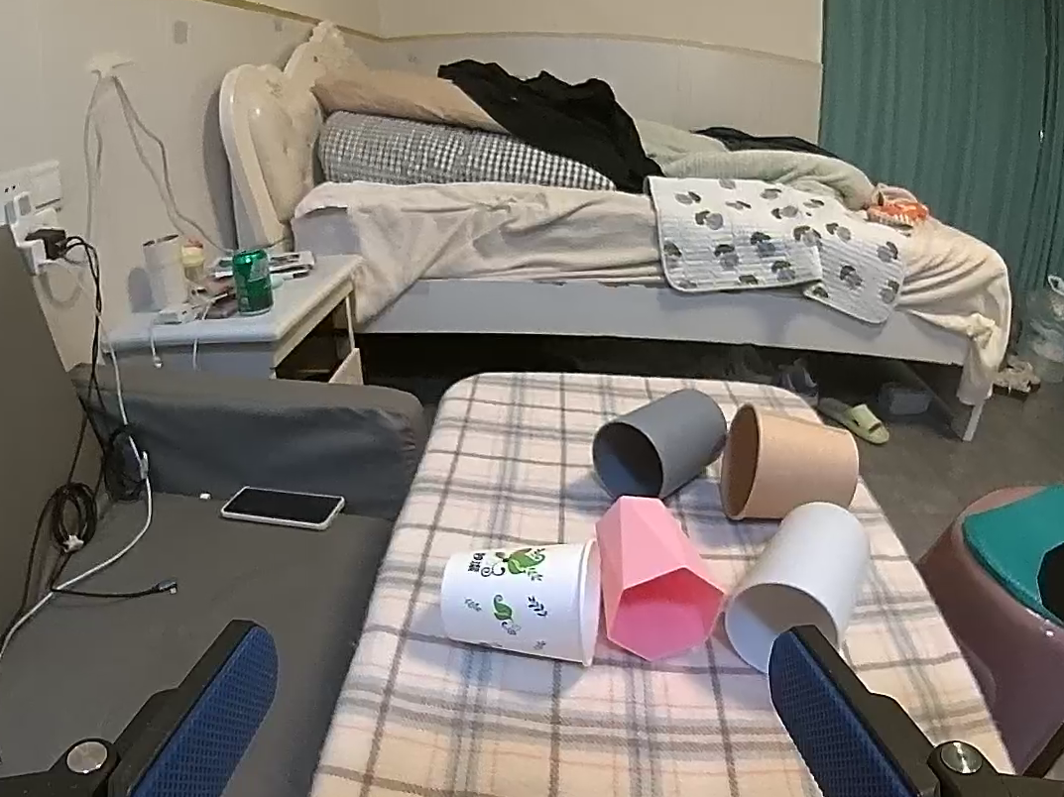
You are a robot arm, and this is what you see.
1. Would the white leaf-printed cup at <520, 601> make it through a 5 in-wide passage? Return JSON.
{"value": true}
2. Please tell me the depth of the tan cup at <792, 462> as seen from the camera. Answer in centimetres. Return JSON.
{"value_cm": 40.7}
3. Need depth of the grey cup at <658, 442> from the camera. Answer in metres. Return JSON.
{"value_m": 0.433}
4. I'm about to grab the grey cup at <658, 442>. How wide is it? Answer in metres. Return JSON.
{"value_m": 0.068}
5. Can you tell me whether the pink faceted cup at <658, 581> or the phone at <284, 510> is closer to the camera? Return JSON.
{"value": "pink faceted cup"}
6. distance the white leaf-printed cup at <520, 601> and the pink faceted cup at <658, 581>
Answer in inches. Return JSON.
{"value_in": 3.0}
